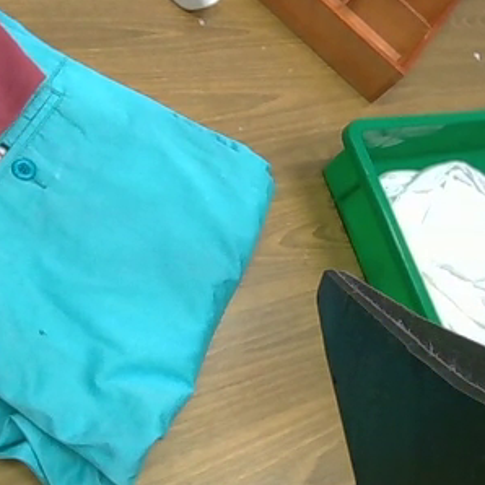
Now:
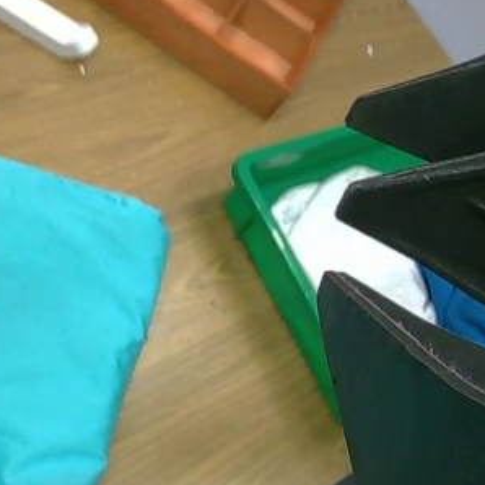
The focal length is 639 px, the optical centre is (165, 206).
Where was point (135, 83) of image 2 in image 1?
[250, 44]
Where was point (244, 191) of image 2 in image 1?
[354, 156]
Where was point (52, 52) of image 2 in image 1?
[175, 1]
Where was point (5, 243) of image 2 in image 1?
[119, 163]
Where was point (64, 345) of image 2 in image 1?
[164, 269]
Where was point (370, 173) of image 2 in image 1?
[469, 171]
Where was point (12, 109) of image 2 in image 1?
[132, 46]
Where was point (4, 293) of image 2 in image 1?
[112, 209]
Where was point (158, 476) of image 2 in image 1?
[236, 417]
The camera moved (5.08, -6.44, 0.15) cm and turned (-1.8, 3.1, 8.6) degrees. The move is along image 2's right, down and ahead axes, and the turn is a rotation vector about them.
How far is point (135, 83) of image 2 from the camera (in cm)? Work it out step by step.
Match in image 1: (250, 44)
Lens distortion: small
With the camera's turn undone = (250, 44) rotated by (1.8, -3.1, -8.6) degrees = (189, 15)
Parallax in y = 15 - 83 = -68 px
Pixels from centre = 15 - 206 = -191 px
Depth = (focal length * move down - pixels from centre * move ahead) / parallax = (639 * (-6.44) - (-191) * 0.15) / (-68) = (-4115.16 - (-28.65)) / (-68) = -4086.51 / (-68) = 60.1 cm
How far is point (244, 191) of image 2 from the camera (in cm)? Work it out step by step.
Match in image 1: (354, 156)
Lens distortion: small
With the camera's turn undone = (354, 156) rotated by (1.8, -3.1, -8.6) degrees = (307, 112)
Parallax in y = 112 - 191 = -79 px
Pixels from centre = 112 - 206 = -94 px
Depth = (focal length * move down - pixels from centre * move ahead) / parallax = (639 * (-6.44) - (-94) * 0.15) / (-79) = (-4115.16 - (-14.1)) / (-79) = -4101.06 / (-79) = 51.9 cm
